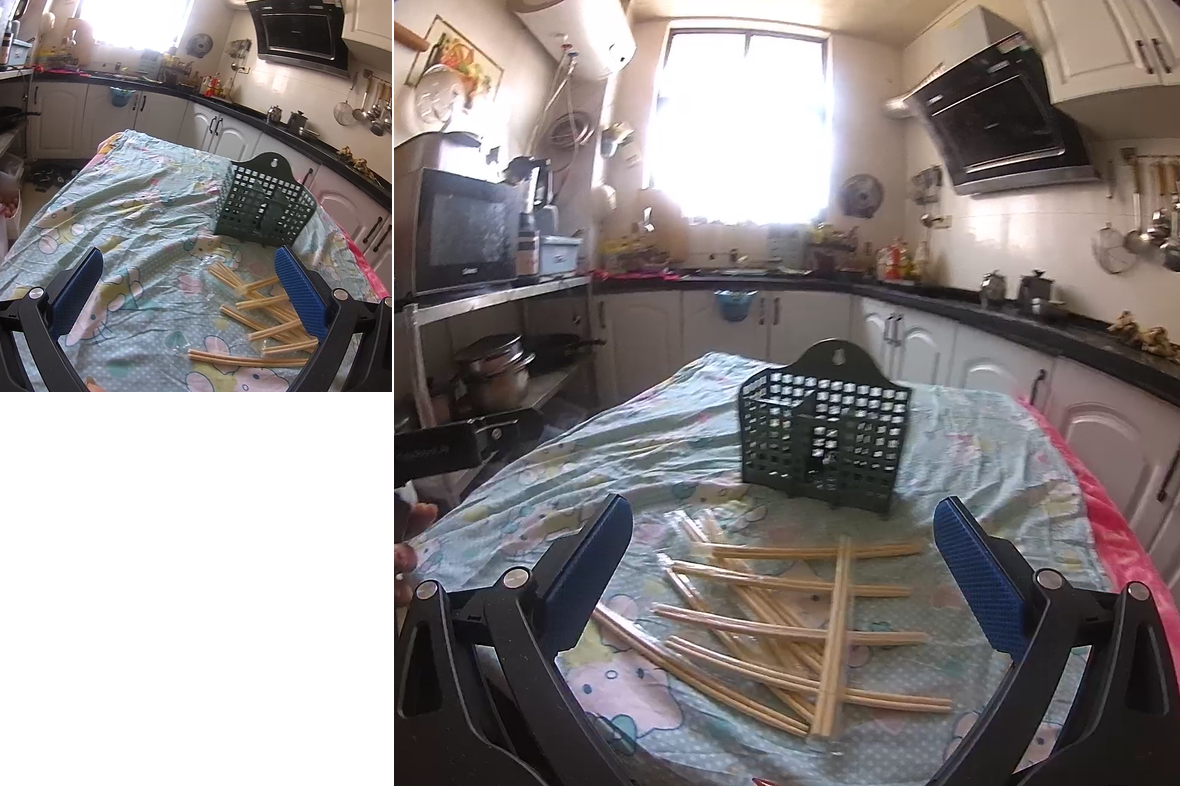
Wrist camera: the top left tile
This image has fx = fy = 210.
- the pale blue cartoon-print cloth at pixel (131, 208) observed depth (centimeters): 36.8
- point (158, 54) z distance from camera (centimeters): 173.9
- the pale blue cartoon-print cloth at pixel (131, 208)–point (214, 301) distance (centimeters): 21.7
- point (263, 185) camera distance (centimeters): 40.8
